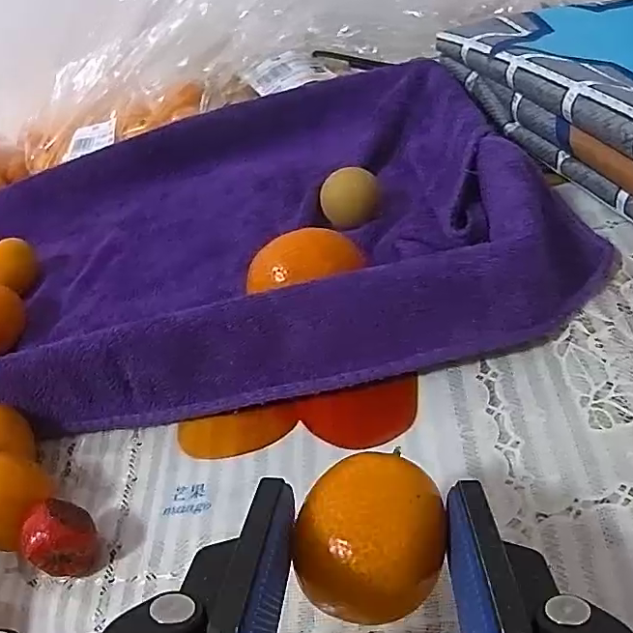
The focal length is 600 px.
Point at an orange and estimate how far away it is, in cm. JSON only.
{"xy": [366, 544], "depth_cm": 10.3}
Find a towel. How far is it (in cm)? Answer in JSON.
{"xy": [146, 327], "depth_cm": 18.1}
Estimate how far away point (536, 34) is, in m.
0.287
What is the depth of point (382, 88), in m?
0.320
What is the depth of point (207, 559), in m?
0.090
